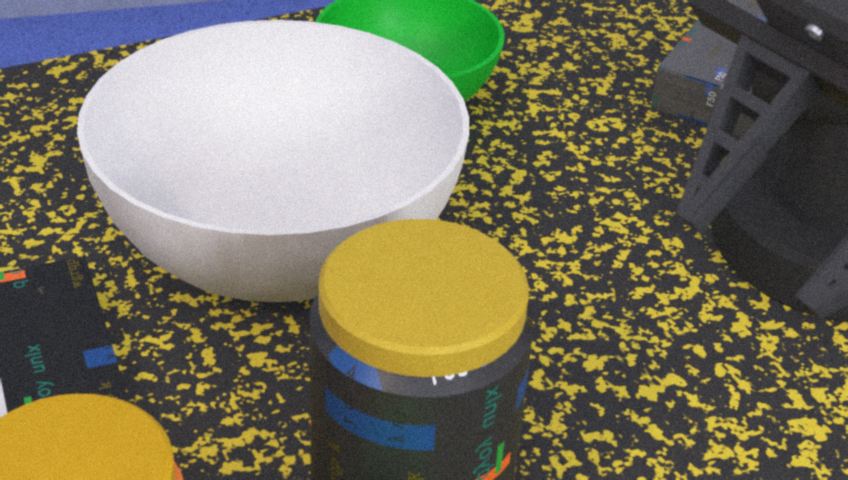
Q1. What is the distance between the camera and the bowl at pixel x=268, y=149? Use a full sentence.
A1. Along the camera's viewing axis, the bowl at pixel x=268, y=149 is 30.4 inches out.

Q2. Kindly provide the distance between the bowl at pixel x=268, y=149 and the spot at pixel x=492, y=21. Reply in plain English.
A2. Straight-line distance, the bowl at pixel x=268, y=149 to the spot at pixel x=492, y=21: 6.7 inches.

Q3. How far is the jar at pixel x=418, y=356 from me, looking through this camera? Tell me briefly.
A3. The depth of the jar at pixel x=418, y=356 is 19.8 inches.

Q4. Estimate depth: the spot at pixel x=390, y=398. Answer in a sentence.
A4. The distance between the camera and the spot at pixel x=390, y=398 comes out to 20.2 inches.

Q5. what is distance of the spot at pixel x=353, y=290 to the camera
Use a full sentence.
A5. The distance from the camera to the spot at pixel x=353, y=290 is 20.7 inches.

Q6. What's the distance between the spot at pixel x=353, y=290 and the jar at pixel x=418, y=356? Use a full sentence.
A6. The distance of the spot at pixel x=353, y=290 from the jar at pixel x=418, y=356 is about 1.6 inches.

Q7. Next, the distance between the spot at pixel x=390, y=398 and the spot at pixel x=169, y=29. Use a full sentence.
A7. The 3D distance between the spot at pixel x=390, y=398 and the spot at pixel x=169, y=29 comes to 88.8 inches.

